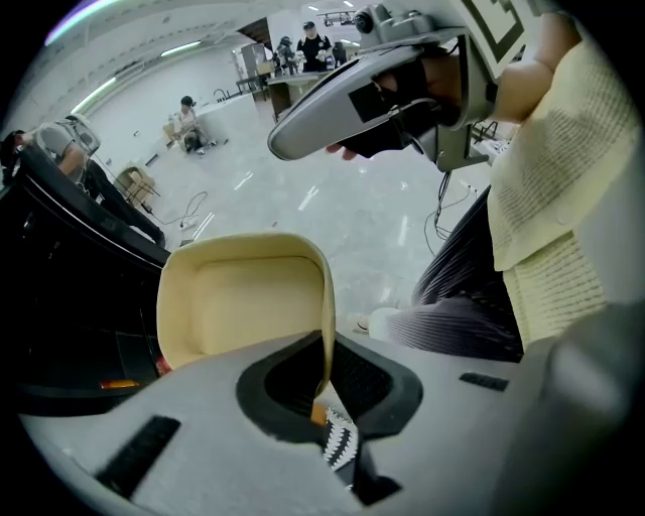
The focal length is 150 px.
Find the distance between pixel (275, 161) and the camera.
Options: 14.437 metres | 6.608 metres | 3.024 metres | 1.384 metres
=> 1.384 metres
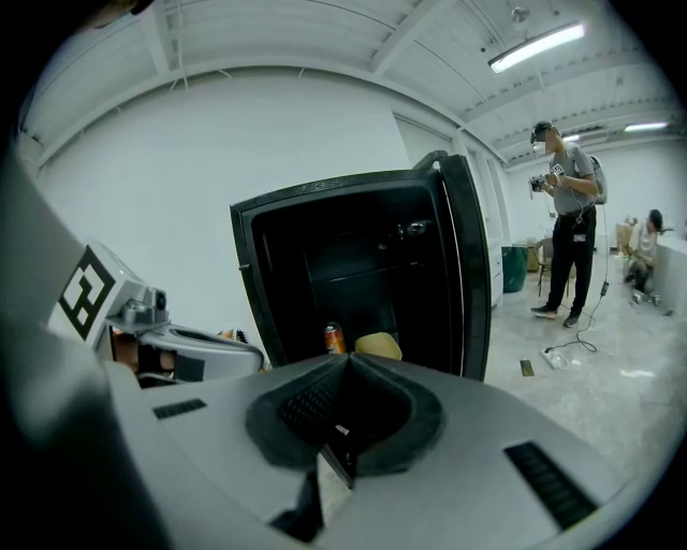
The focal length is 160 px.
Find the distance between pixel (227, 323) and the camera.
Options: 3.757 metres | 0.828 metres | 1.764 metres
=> 0.828 metres
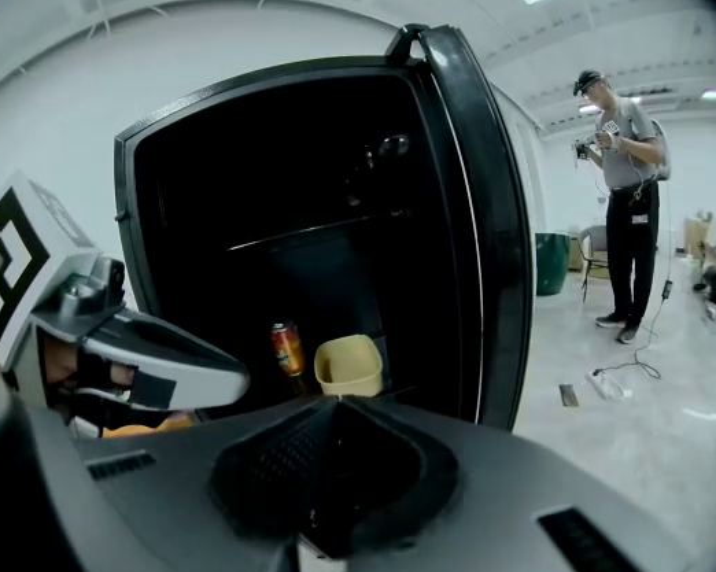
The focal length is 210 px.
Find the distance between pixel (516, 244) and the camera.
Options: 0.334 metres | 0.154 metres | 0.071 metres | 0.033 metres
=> 0.154 metres
